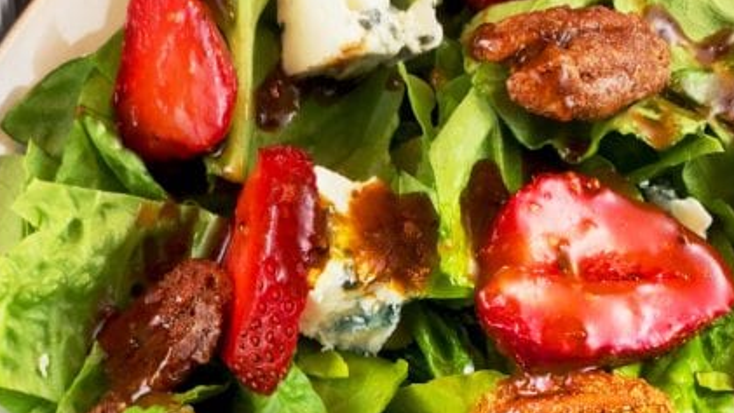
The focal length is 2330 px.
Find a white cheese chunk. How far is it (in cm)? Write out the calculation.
Position in the image: (346, 284)
Endpoints: (328, 168), (356, 351)
Size in pixels = sqrt((356 - 328)^2 + (351 - 168)^2) = 185 px
Actual size ≈ 2.8 cm
Depth = focal length * actual size / size in pixels = 2330 * 2.8 / 185 = 35.3 cm
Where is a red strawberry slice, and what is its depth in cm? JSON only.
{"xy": [593, 276], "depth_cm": 35.9}
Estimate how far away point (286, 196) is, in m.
0.350
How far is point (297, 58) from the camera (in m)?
0.372
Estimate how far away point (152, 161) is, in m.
0.371
